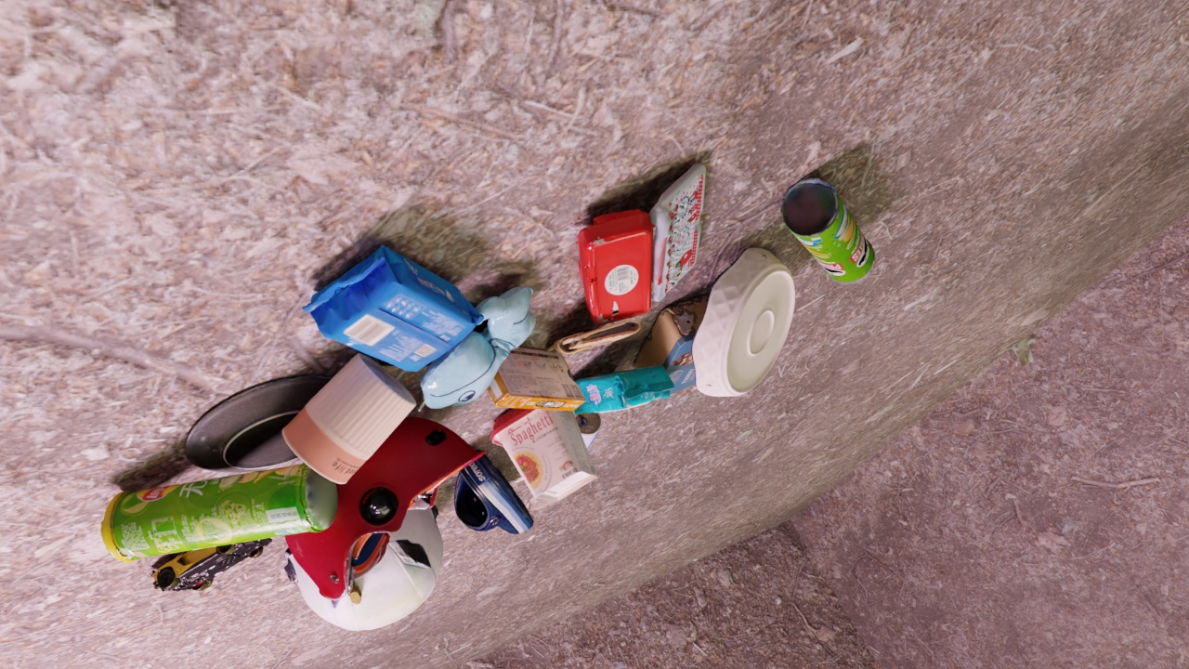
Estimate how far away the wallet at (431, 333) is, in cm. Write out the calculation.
Edges: (367, 314), (480, 323)
Real span parallel to the image plane ≈ 11.9 cm
Span in the image = √((480 - 367)² + (323 - 314)²) = 113 px
Focal length ≈ 850 px
Depth = focal length · real span / span in the image = 850 · 11.9 / 113 = 89.5 cm
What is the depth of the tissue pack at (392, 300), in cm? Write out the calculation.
Edges: (303, 308), (483, 321)
Real span parallel to the image plane ≈ 16.3 cm
Span in the image = √((483 - 303)² + (321 - 308)²) = 180 px
Depth = focal length · real span / span in the image = 850 · 16.3 / 180 = 77.0 cm
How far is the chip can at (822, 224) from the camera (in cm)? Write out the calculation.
Edges: (795, 184), (859, 280)
Real span parallel to the image plane ≈ 14.6 cm
Span in the image = √((859 - 795)² + (280 - 184)²) = 115 px
Depth = focal length · real span / span in the image = 850 · 14.6 / 115 = 107.9 cm
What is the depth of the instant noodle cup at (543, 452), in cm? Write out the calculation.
Edges: (510, 409), (564, 498)
Real span parallel to the image plane ≈ 14.4 cm
Span in the image = √((564 - 510)² + (498 - 409)²) = 104 px
Depth = focal length · real span / span in the image = 850 · 14.4 / 104 = 117.7 cm
